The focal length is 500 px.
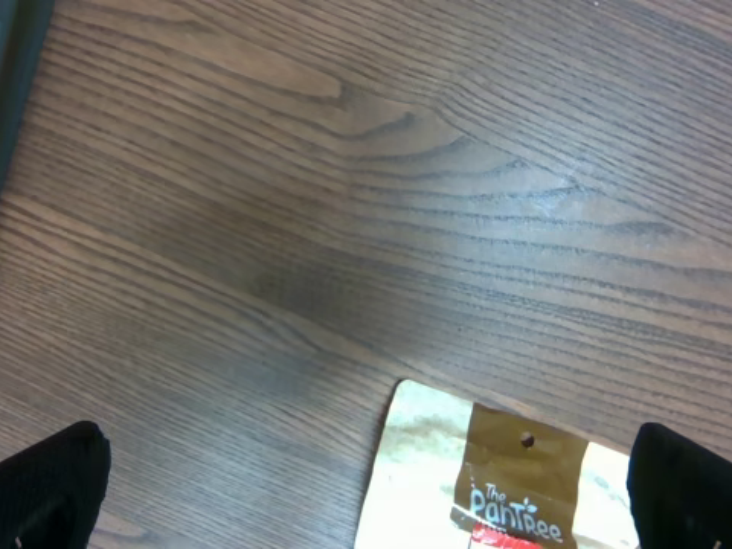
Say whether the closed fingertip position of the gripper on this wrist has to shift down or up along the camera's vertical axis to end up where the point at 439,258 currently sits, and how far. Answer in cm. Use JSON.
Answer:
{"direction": "up", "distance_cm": 4.3}

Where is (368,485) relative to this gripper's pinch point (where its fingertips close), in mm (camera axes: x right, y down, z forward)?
(3, 88, 191)

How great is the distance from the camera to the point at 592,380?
0.892 ft

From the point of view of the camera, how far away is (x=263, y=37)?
0.834 ft

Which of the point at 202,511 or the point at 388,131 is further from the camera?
the point at 202,511

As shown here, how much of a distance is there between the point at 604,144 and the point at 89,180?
27.5 cm

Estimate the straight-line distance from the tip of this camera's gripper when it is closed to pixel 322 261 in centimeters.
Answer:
18.0

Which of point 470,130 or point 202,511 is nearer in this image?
point 470,130

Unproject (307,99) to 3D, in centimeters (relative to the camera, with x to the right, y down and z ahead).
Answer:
(-3.1, -9.1, 25.7)

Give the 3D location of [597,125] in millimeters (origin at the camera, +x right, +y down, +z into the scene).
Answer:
(118, -76, 254)

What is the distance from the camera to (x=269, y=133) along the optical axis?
26.1 centimetres

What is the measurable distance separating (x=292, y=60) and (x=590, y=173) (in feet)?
0.542

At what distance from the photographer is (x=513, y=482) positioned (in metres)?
0.265

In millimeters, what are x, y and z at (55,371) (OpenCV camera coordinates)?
(-180, 56, 284)

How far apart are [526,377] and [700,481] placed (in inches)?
8.13

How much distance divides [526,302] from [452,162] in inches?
3.35

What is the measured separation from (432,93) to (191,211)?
0.466 ft

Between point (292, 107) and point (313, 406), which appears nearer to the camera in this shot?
point (292, 107)

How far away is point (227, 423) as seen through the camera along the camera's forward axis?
28.4cm

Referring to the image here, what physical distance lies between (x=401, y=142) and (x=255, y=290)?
0.112m

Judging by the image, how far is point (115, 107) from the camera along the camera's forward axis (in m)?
0.262

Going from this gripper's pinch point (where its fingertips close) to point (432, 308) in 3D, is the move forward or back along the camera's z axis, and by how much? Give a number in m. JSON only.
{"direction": "forward", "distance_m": 0.175}

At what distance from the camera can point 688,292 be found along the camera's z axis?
0.864 ft

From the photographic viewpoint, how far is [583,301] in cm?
26.6

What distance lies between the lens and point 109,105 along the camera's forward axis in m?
0.262
